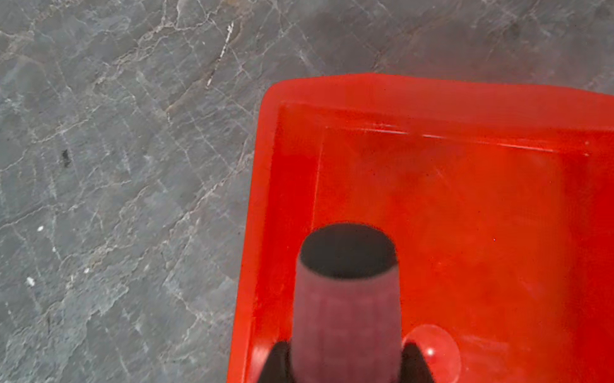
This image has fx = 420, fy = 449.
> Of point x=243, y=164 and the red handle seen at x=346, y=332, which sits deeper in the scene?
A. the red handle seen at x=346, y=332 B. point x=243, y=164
B. point x=243, y=164
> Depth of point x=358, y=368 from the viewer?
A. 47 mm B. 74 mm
B. 74 mm
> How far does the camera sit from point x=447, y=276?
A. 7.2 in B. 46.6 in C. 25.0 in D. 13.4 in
A. 7.2 in
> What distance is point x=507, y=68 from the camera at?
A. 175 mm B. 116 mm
A. 175 mm
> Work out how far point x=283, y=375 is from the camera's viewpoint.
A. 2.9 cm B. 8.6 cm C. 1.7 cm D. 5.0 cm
B. 8.6 cm
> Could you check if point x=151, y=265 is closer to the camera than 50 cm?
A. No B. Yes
B. Yes
